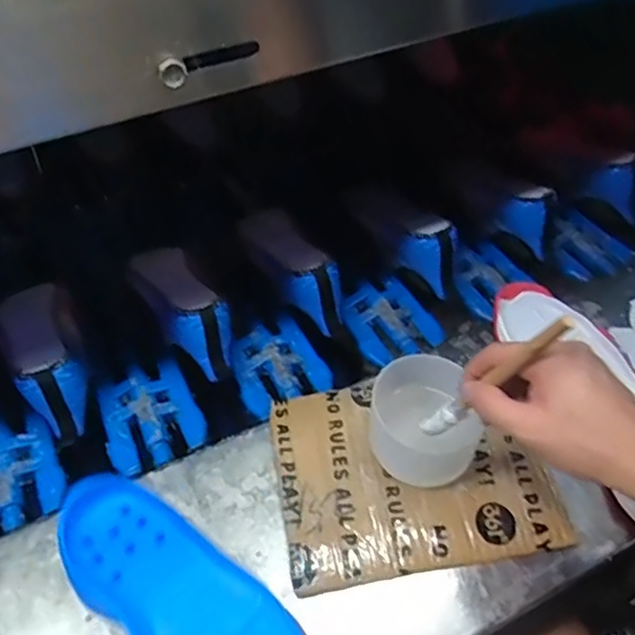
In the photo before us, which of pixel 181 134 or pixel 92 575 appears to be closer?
pixel 92 575

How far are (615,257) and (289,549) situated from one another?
1.916 feet

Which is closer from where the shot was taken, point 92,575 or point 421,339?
point 92,575

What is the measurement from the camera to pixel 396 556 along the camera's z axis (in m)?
0.48

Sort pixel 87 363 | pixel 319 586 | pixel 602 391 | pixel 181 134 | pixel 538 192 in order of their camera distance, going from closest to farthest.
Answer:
1. pixel 602 391
2. pixel 319 586
3. pixel 87 363
4. pixel 538 192
5. pixel 181 134

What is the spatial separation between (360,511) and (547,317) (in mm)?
287

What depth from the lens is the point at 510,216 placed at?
746 mm

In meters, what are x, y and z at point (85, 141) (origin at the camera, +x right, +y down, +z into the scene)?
(-0.315, -0.239, 0.811)

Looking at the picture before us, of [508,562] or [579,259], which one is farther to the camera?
[579,259]

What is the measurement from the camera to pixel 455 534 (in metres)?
0.49

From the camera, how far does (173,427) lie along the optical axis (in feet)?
2.01

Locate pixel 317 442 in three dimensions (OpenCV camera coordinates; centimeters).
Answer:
(0.0, 11.3, 54.1)

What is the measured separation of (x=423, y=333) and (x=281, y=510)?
0.28m

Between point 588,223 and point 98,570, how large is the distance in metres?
0.74

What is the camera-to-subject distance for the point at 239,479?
530 millimetres

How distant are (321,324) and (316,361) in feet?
0.14

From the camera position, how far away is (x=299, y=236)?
696 millimetres

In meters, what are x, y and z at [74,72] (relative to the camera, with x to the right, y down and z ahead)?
(-0.306, -0.308, 0.751)

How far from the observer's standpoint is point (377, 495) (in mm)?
507

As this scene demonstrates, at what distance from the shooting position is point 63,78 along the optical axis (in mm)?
752

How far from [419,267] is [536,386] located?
320 mm

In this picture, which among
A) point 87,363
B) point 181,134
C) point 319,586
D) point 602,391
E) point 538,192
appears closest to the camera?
point 602,391

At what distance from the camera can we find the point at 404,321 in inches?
27.44
